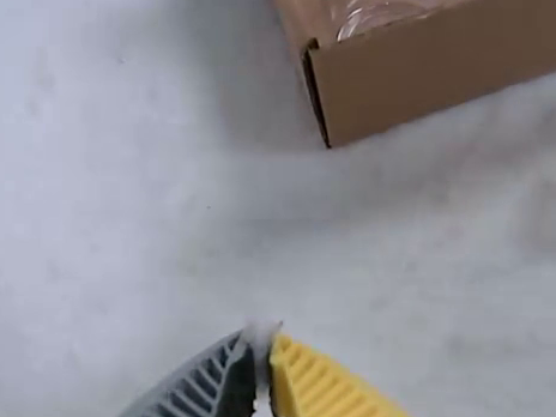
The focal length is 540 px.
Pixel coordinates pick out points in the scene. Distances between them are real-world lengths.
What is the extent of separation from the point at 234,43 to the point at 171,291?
9.8 cm

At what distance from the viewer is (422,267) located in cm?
16.2

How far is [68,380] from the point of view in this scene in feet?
0.556

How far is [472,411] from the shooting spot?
0.144 m

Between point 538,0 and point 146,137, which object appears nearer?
point 538,0

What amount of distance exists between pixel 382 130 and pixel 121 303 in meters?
0.104

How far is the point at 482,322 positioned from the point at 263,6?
144mm

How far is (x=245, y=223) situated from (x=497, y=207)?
80 millimetres

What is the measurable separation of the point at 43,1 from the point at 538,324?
9.04 inches

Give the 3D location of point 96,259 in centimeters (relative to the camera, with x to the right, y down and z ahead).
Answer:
(-6.1, 1.7, 18.5)

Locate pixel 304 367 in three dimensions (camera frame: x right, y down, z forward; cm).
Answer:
(0.6, 3.5, 11.7)

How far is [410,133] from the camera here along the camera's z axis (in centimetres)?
18.1

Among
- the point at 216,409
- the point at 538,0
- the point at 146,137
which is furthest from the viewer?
the point at 146,137

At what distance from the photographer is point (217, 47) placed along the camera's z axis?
0.695 feet

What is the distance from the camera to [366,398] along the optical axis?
4.13 inches

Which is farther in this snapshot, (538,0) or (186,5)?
(186,5)

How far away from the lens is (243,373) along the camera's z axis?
0.120 metres

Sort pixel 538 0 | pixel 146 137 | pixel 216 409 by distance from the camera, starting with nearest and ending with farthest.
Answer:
1. pixel 216 409
2. pixel 538 0
3. pixel 146 137

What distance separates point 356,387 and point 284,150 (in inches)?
3.87

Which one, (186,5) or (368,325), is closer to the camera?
(368,325)

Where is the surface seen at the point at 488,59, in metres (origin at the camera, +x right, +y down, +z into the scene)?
(0.064, -0.045, 0.167)

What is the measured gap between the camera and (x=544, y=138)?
0.172 meters

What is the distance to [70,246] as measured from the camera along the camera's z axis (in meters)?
0.189
